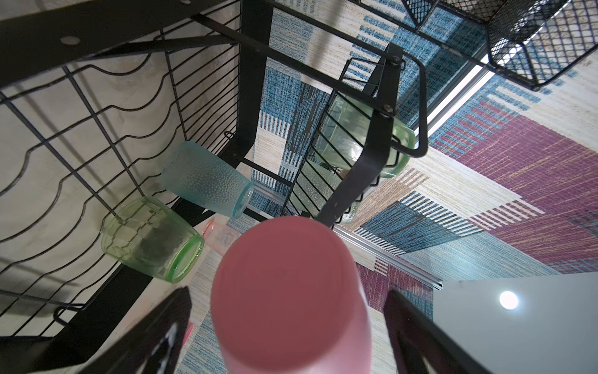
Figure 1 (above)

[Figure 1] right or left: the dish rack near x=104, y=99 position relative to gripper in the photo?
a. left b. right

a

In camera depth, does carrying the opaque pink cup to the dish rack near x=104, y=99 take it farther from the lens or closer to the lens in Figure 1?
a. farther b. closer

a

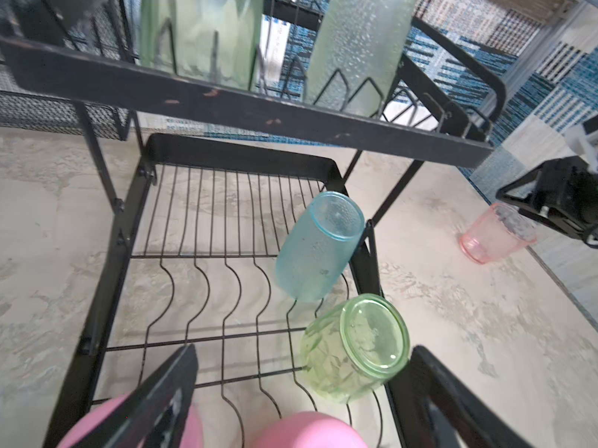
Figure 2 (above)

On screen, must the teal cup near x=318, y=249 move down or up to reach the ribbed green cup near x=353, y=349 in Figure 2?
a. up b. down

b

